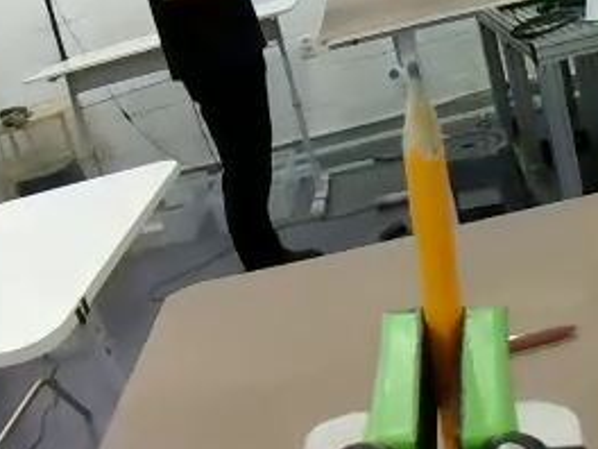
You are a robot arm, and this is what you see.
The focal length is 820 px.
Looking through the camera, the spot at x=96, y=28 is about 420cm away.
The range from the camera to the spot at x=533, y=23 is 235cm.
The segment joining the spot at x=137, y=73 and the spot at x=107, y=112 has a length of 79cm.
The camera sees the spot at x=141, y=261 at a depth of 372cm.
The distance of the spot at x=96, y=28 from the spot at x=141, y=261 is about 133cm.
The direct distance between the spot at x=533, y=23 and the spot at x=458, y=116 works out to 171cm.
